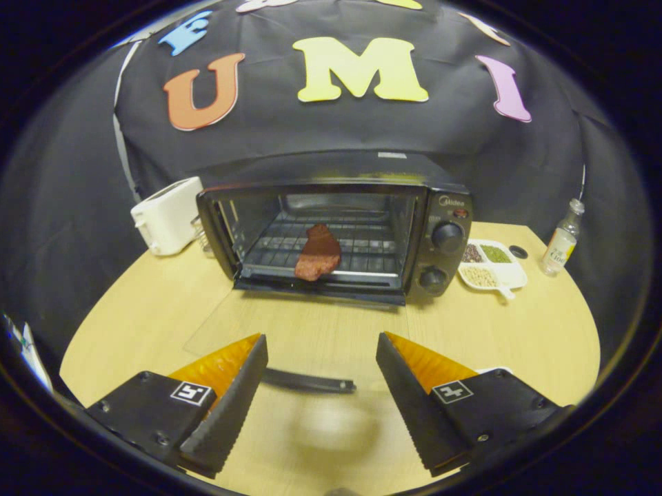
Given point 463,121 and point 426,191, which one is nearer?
point 426,191

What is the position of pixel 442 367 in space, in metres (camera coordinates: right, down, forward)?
(0.060, 0.073, 0.090)

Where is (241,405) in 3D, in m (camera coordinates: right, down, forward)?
(-0.043, 0.090, 0.075)

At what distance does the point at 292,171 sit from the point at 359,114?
1.242 ft

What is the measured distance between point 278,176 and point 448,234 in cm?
21.6

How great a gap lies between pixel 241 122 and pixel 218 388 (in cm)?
69.5

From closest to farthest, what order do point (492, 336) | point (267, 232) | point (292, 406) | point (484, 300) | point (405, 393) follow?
point (405, 393) → point (292, 406) → point (492, 336) → point (484, 300) → point (267, 232)

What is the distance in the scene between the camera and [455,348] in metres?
0.23

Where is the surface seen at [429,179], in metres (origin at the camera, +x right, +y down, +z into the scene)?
(0.113, -0.090, 0.227)

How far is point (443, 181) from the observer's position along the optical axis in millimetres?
223

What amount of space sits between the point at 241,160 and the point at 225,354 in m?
0.64

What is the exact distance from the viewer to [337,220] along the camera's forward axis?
0.47m

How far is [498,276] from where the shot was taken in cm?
31.5

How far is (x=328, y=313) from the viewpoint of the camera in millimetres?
308

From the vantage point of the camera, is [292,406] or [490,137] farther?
[490,137]

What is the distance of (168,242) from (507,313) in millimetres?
723

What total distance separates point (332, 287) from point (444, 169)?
51.9 centimetres

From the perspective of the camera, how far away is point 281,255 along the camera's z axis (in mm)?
366

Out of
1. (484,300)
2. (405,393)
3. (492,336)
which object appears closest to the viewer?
(405,393)

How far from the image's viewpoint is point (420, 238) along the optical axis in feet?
0.77

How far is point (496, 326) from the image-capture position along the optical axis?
0.24m

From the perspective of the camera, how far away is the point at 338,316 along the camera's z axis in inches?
11.88
